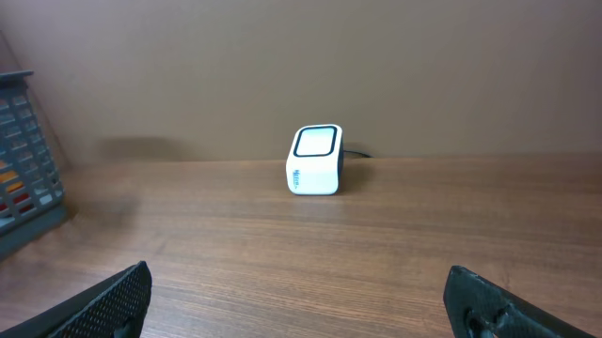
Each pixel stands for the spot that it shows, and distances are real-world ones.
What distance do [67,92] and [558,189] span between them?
109.8 cm

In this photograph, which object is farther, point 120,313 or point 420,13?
point 420,13

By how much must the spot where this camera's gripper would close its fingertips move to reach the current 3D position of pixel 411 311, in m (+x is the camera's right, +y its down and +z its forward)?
(0.109, 0.103, 0.195)

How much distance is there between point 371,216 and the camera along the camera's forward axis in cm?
44.3

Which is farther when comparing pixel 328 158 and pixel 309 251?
pixel 328 158

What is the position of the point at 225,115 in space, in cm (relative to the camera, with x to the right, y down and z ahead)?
(-16.7, -12.1, 69.8)

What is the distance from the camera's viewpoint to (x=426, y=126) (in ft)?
1.877

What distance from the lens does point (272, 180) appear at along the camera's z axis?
607 millimetres

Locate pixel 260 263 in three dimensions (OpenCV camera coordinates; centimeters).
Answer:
(-4.9, 12.2, 38.9)

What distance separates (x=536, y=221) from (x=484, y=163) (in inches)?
6.74

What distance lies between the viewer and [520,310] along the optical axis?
0.214 feet

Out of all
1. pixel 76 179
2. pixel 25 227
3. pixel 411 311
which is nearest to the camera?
pixel 411 311

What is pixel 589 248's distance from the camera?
0.324 meters

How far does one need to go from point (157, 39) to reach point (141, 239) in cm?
43.7

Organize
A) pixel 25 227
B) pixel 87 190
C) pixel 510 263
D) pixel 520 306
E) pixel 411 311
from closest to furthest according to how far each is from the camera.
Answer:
pixel 520 306 < pixel 411 311 < pixel 510 263 < pixel 25 227 < pixel 87 190

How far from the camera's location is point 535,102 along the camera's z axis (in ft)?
1.642

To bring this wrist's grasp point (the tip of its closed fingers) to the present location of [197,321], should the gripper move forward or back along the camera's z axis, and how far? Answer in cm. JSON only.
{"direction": "forward", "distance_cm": 22.5}

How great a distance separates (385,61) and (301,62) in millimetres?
157

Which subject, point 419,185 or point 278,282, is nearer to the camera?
point 278,282

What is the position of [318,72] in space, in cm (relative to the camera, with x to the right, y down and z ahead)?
(3.9, -18.4, 58.8)

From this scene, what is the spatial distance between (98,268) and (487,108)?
0.673 m

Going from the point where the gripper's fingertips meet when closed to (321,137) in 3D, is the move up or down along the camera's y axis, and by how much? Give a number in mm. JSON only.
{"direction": "up", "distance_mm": 89}

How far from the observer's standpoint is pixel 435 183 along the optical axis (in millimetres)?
496

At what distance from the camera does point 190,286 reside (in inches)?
14.58

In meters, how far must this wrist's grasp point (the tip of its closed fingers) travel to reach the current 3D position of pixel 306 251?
0.310

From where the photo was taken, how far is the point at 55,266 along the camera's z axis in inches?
18.04

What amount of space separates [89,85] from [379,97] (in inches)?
28.76
